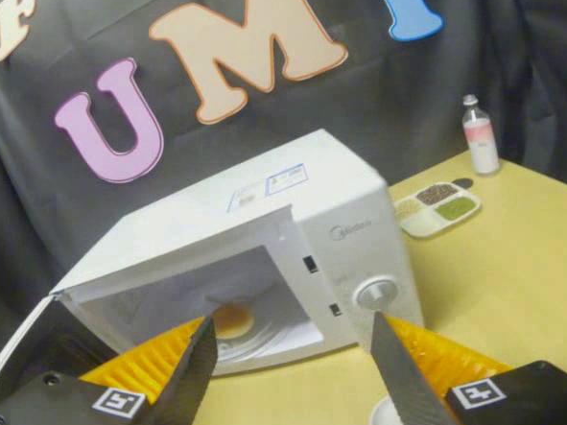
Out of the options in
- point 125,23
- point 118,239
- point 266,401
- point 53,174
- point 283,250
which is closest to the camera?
point 283,250

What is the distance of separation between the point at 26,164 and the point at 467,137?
3.709 feet

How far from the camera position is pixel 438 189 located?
0.595m

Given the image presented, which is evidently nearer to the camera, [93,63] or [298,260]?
[298,260]

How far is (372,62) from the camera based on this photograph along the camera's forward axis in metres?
0.582

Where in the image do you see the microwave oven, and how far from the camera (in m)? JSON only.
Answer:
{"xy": [287, 243], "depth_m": 0.290}

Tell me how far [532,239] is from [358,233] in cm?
34.3

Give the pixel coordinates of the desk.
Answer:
[555,282]

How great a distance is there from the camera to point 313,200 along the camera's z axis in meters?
0.257

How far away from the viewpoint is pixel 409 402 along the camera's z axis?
8.4 cm

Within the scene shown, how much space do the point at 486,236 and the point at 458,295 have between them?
0.142 m

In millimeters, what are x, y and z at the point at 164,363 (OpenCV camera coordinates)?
(-46, 66, 98)

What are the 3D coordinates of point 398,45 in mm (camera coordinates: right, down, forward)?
(264, -428, 564)

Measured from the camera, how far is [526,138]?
0.675 metres

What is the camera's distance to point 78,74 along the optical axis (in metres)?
0.544

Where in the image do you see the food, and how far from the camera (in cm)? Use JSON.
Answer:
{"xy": [233, 318], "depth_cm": 45.5}

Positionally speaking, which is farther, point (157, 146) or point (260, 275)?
point (157, 146)

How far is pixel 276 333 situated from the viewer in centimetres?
40.0

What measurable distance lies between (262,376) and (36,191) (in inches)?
31.75

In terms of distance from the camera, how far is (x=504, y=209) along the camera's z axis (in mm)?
451
